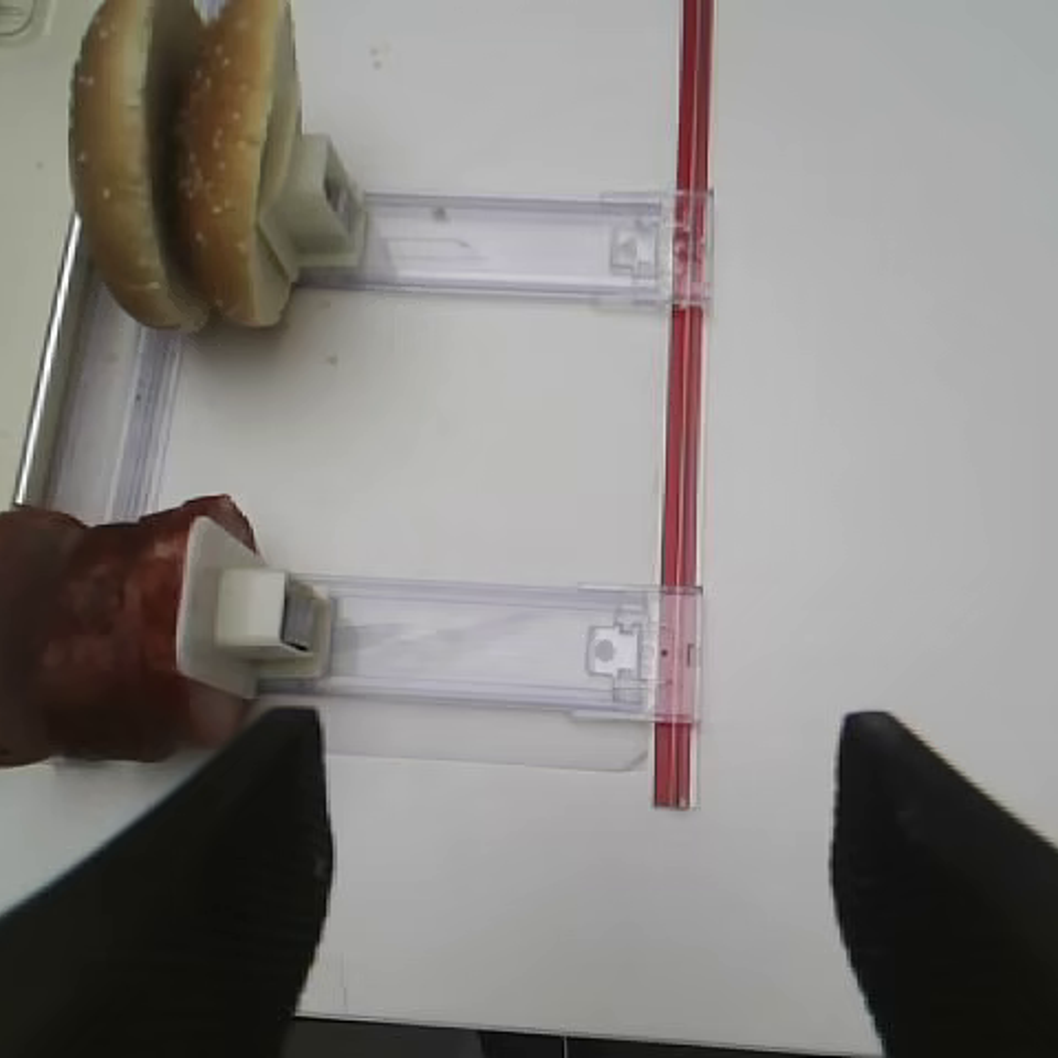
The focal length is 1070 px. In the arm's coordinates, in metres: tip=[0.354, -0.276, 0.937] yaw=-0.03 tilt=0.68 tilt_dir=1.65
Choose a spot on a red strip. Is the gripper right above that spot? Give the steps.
Red strip: at (668, 754)
Going straight down, the gripper lands at: (634, 813)
Offset right in the image ≈ 0.010 m
Offset up in the image ≈ 0.015 m
Image right, in the arm's axes = (cos(yaw), sin(yaw)) = (cos(-0.03), sin(-0.03)) = (1.000, -0.030)
Image up, in the arm's axes = (-sin(yaw), cos(yaw)) = (0.030, 1.000)
Move = offset right × image right + offset up × image up = 0.010 × (1.000, -0.030) + 0.015 × (0.030, 1.000) = (0.010, 0.015) m
Goal = tip + move = (0.354, -0.276) + (0.010, 0.015) = (0.364, -0.261) m
Distance to move = √(0.010² + 0.015²) = 0.018 m
Lined up (within 0.02 m)? 0.018 < 0.02, so yes
